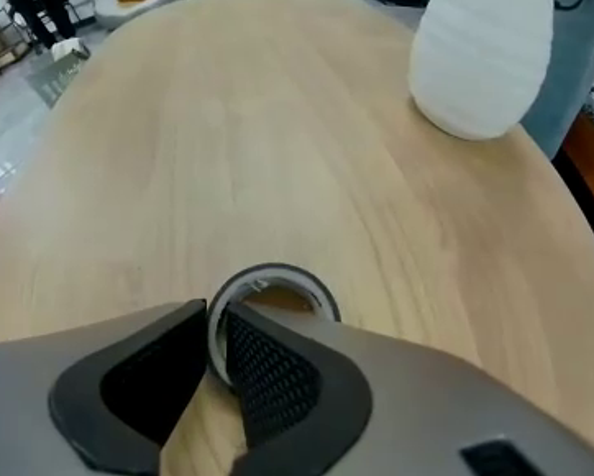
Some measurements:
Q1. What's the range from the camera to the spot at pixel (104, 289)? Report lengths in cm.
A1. 11.1

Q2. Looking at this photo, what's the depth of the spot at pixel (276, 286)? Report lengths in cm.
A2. 12.1

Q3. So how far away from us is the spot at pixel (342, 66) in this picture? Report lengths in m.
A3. 0.219

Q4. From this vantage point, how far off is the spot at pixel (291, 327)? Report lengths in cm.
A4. 9.3

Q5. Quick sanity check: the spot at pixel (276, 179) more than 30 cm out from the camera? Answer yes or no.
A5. no

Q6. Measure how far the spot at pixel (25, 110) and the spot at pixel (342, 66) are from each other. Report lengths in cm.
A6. 188.9

